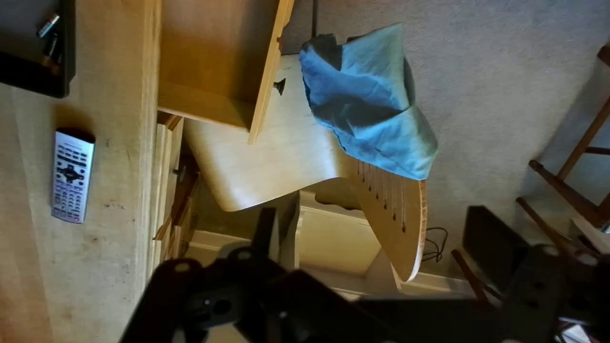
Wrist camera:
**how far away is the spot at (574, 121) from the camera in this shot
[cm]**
138.7 centimeters

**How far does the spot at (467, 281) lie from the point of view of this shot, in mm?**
1742 millimeters

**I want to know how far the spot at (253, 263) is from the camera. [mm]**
111 millimeters

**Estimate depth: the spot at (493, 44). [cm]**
121.4 centimeters

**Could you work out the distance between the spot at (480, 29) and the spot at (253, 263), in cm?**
133.5 centimeters

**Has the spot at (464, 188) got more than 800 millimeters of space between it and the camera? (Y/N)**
Y

